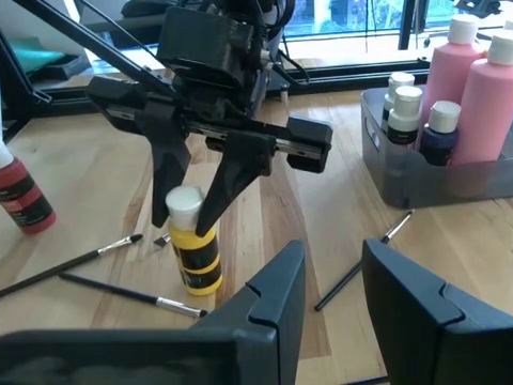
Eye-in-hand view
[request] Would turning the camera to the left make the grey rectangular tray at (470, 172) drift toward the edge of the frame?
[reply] Yes.
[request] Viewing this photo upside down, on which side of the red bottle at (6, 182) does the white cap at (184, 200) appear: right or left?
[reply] Left.
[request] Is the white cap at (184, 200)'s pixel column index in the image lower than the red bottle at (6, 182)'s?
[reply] No.
